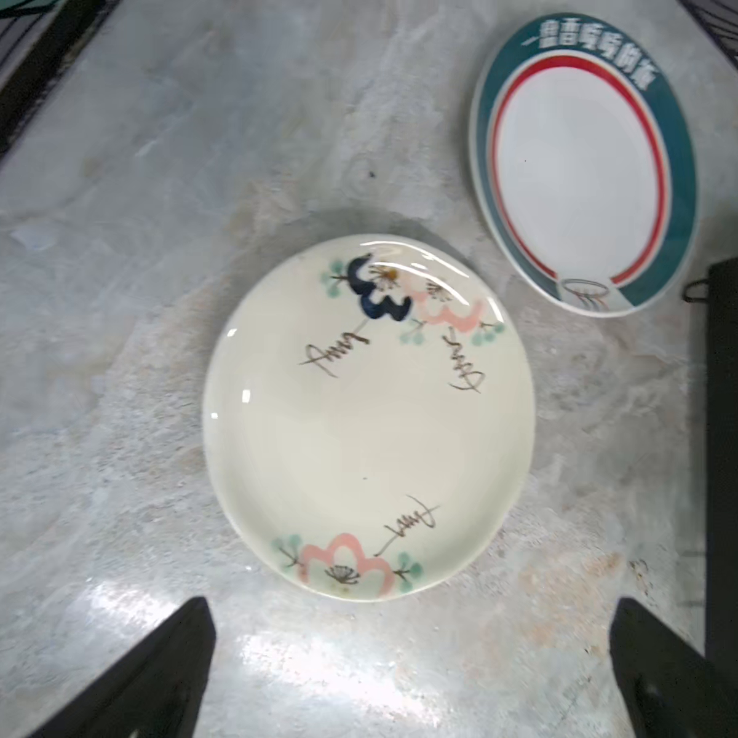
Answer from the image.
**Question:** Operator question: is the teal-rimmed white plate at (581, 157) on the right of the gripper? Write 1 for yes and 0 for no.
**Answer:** 1

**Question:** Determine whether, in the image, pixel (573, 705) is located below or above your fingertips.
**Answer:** Below.

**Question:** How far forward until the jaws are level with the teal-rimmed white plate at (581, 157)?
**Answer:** 11.4 inches.

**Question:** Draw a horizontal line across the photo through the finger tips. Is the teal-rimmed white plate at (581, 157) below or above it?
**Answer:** Above.

